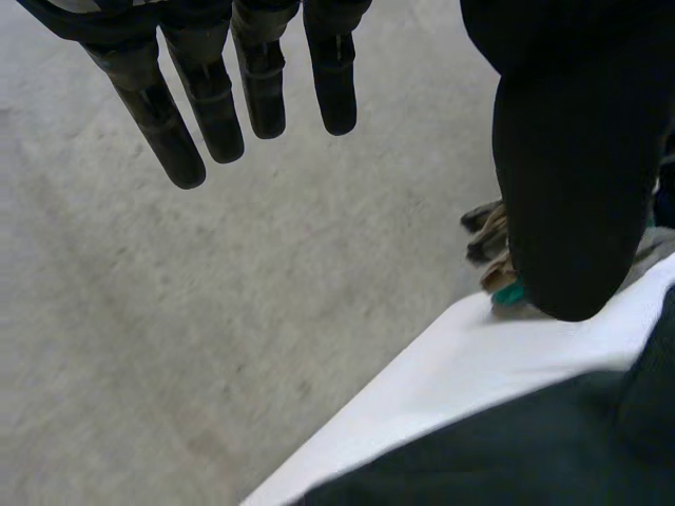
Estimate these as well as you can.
| farther from lens, the spot at (367, 324) or the spot at (292, 442) | The spot at (367, 324). |
| depth separation the spot at (65, 490) to the spot at (370, 122) | 48.5 centimetres. |
| farther one between the spot at (195, 391) and the spot at (364, 35) | The spot at (364, 35). |
| camera-to-spot at (378, 92) distance | 105.5 centimetres. |
| line length the spot at (370, 122) to the spot at (367, 324) | 49.5 centimetres. |
| dist the spot at (292, 442) to the spot at (195, 391) | 18.4 centimetres. |
